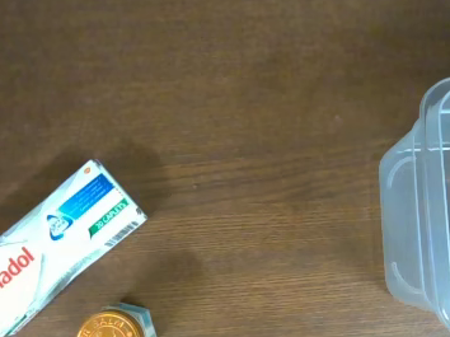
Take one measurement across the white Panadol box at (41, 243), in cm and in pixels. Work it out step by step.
True size ~ 4.9 cm
Endpoints: (22, 220), (71, 280)
Apparent size = sqrt((71 - 22)**2 + (280 - 220)**2) = 77 px
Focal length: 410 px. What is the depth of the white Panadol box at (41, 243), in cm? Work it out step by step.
Depth = focal length * true size / apparent size = 410 * 4.9 / 77 = 26.1 cm
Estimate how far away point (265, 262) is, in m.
0.295
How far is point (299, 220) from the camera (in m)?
0.299
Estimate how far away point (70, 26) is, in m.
0.311
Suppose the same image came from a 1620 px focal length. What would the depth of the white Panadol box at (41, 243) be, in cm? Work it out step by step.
Depth = focal length * true size / apparent size = 1620 * 4.9 / 77 = 103.1 cm
